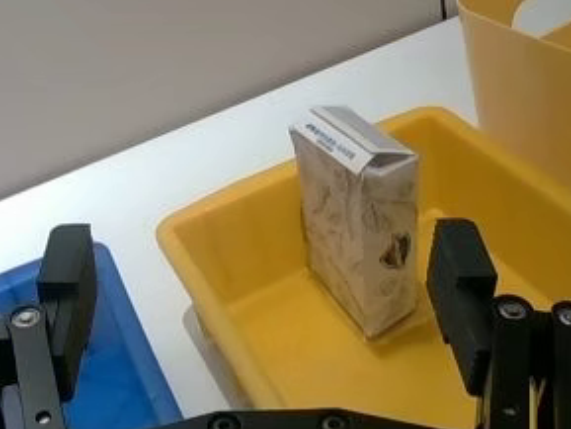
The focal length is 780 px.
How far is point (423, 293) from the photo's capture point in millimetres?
449

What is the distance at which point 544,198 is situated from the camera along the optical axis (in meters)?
0.40

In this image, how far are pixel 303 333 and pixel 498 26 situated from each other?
0.20 meters

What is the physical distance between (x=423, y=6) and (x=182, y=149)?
11.27 inches

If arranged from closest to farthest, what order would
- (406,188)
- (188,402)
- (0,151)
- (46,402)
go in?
(46,402)
(406,188)
(188,402)
(0,151)

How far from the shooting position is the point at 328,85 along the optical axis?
670 millimetres

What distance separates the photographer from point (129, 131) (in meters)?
0.63

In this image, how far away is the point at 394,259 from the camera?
0.40 metres

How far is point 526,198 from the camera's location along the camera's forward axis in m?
0.41

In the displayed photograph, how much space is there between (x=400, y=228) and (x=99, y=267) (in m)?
0.16

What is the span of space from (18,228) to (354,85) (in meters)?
0.30

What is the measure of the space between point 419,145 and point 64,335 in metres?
0.34

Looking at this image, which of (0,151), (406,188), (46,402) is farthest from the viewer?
(0,151)

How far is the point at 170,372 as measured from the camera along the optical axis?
0.43m

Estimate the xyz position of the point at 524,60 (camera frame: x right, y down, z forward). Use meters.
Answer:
(0.129, -0.084, 0.425)

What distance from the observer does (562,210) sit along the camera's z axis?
0.39 metres

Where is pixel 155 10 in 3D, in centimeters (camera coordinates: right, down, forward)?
(-10.1, -15.8, 59.0)

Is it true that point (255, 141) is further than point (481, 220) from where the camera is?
Yes

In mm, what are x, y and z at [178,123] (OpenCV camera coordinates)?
(-90, -77, 652)

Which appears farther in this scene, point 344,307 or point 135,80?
point 135,80

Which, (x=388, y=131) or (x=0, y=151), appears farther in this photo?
(x=0, y=151)

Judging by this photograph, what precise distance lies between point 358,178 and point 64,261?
216 mm

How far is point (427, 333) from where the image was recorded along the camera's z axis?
0.43m
